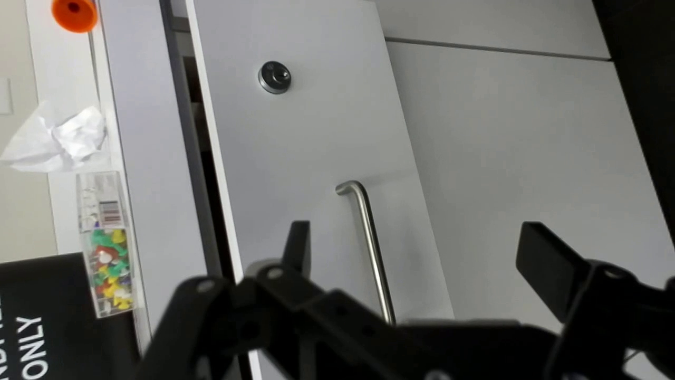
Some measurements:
**Question:** Which is farther away in this picture, the handle near (372,243) or point (489,295)?
**Answer:** point (489,295)

**Question:** Answer this for the image: point (406,202) closer to the camera than point (29,221)?
**Answer:** yes

**Question:** Which object lies further away from the lens, point (413,149) or point (628,104)?
**Answer:** point (628,104)

**Question:** Depth to point (488,114), please. Use millimetres.
**Answer:** 459 millimetres

**Question:** What depth does the camera see point (357,104) at? Use millimetres.
**Answer:** 298 millimetres

**Question:** dist point (489,295) to the handle near (372,243)? Use millimetres.
**Answer:** 211 millimetres

